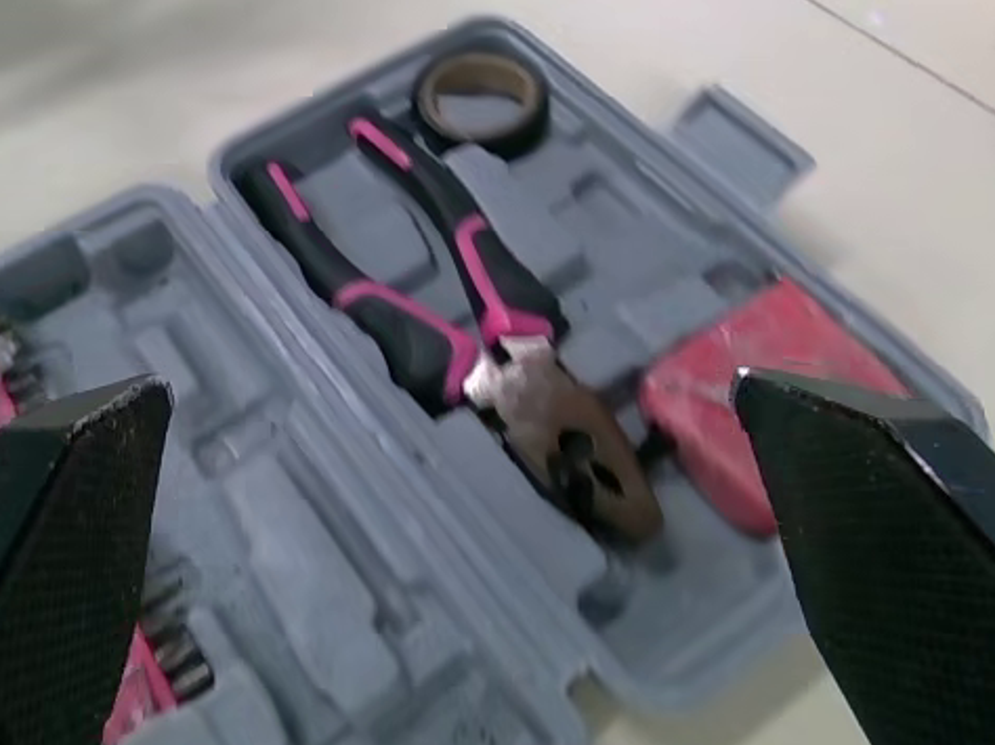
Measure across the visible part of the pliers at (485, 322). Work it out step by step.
Physical size ~ 4.7 cm
Opposite edges: (406, 389), (537, 280)
Apparent size = sqrt((537 - 406)**2 + (389 - 280)**2) = 170 px
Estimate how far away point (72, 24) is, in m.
0.321
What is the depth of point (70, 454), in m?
0.072
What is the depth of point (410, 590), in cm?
18.8
